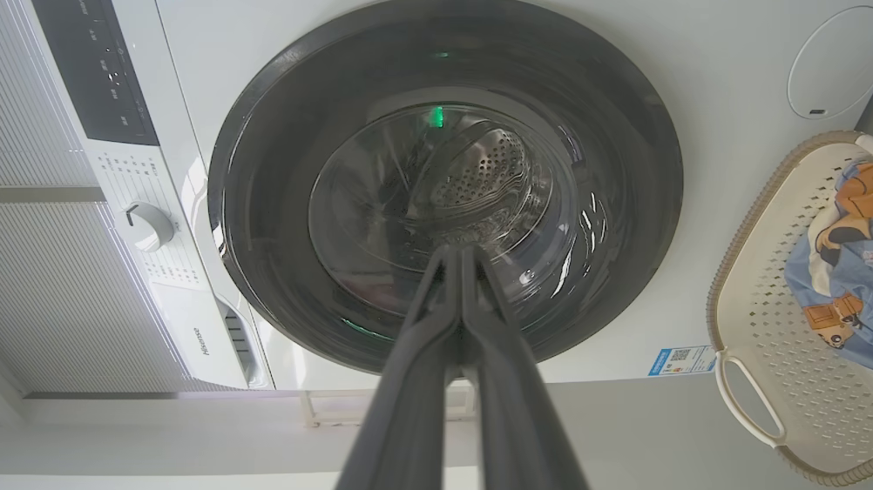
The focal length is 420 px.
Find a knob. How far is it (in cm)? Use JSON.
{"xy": [149, 230], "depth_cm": 42.5}
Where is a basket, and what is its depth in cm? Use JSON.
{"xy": [862, 417], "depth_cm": 38.5}
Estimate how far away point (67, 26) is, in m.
0.334
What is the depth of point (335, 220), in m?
0.466
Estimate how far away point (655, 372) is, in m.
0.622
